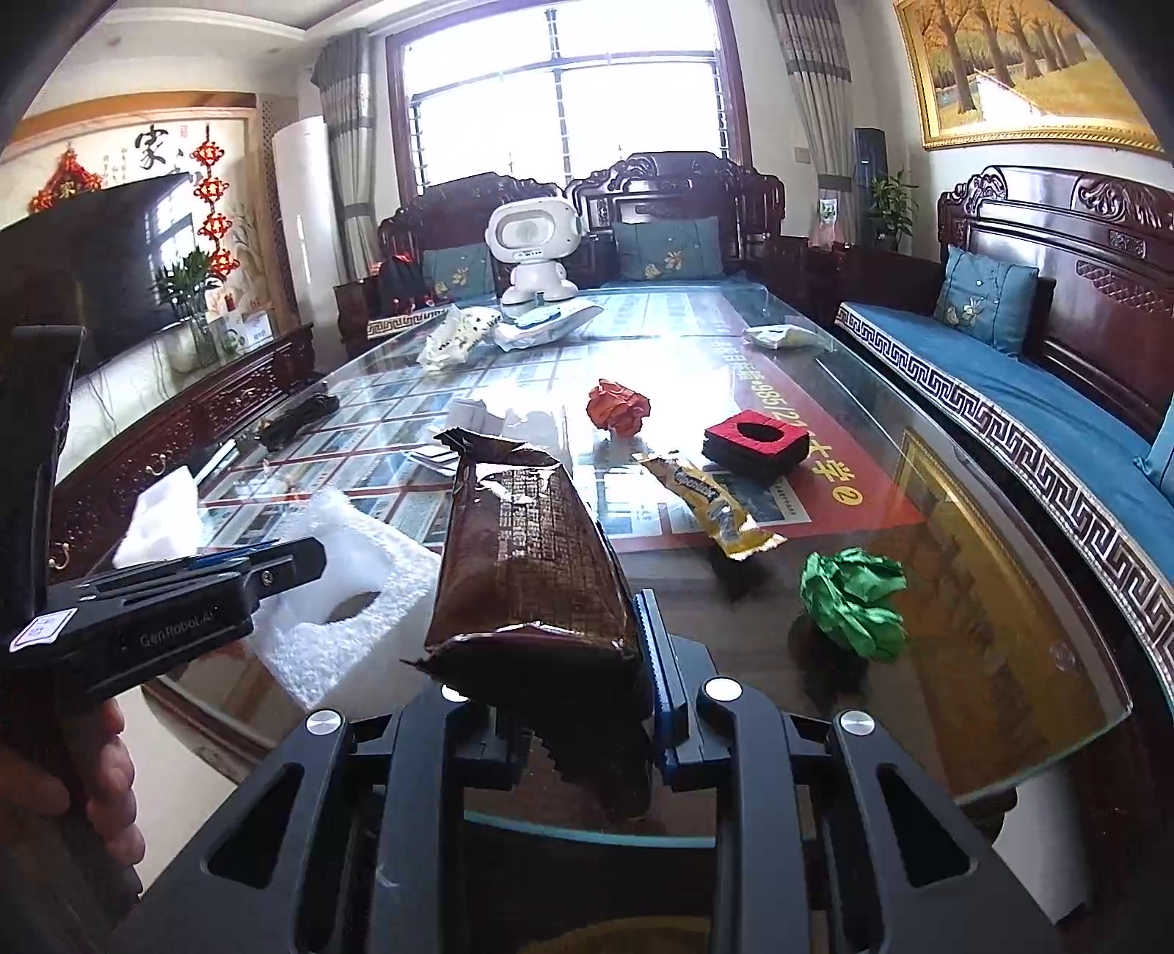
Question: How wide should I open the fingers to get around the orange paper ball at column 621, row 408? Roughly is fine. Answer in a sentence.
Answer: The orange paper ball at column 621, row 408 is approximately 5 centimeters in width.

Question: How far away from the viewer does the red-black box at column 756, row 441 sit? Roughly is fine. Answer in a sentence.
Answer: The z-distance from the camera to the red-black box at column 756, row 441 is 32 centimeters.

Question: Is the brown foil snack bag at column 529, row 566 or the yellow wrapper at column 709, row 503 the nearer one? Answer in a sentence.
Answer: Looking at the brown foil snack bag at column 529, row 566 and the yellow wrapper at column 709, row 503, the camera sits closer to the brown foil snack bag.

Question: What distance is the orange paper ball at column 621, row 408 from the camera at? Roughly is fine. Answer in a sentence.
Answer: The orange paper ball at column 621, row 408 sits 38 centimeters from the camera.

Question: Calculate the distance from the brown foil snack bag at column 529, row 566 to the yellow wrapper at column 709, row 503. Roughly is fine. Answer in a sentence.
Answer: The distance from the brown foil snack bag at column 529, row 566 to the yellow wrapper at column 709, row 503 is 21 centimeters.

